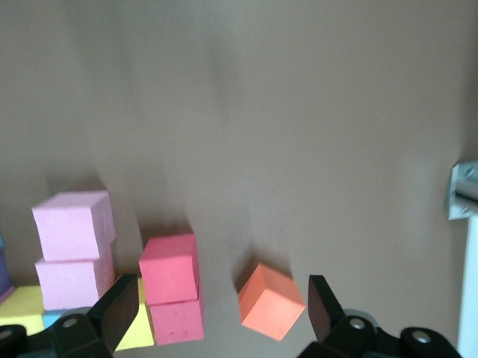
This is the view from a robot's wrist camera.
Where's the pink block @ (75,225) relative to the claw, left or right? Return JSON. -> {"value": "left"}
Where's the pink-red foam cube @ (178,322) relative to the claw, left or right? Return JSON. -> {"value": "left"}
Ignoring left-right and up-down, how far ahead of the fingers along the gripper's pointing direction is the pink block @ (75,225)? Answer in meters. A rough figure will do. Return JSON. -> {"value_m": 0.15}
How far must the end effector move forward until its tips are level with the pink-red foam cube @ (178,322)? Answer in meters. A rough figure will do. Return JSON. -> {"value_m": 0.16}
